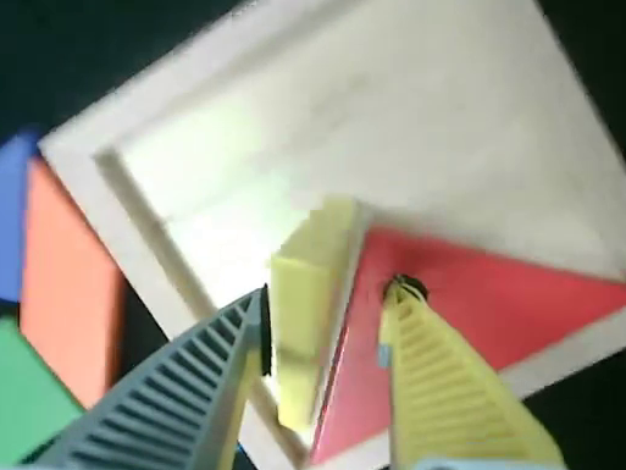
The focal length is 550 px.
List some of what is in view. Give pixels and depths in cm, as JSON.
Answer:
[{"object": "red triangle", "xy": [493, 303], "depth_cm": 14.1}, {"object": "orange parallelogram", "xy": [66, 289], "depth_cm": 14.3}, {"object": "square wooden tray", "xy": [493, 119], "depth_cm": 13.2}]

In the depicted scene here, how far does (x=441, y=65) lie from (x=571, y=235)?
0.168ft

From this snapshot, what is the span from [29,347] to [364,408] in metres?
0.09

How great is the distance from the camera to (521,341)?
143mm

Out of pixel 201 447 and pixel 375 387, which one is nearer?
pixel 201 447

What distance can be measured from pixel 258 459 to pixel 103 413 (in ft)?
0.25

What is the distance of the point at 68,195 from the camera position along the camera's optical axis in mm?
140

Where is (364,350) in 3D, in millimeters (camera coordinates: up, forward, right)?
(-30, 147, 13)

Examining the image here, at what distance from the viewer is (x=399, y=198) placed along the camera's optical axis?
0.455ft

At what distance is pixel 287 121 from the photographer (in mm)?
135

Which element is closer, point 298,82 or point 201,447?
point 201,447

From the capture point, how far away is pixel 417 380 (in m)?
0.10

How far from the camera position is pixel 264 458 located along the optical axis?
15.4 centimetres

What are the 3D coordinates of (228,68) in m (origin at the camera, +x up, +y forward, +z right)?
(0.040, 0.132, -0.020)

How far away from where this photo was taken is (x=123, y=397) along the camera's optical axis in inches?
3.57

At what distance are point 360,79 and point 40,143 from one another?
0.265 feet

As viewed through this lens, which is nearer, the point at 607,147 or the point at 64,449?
the point at 64,449

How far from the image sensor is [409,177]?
5.41 inches
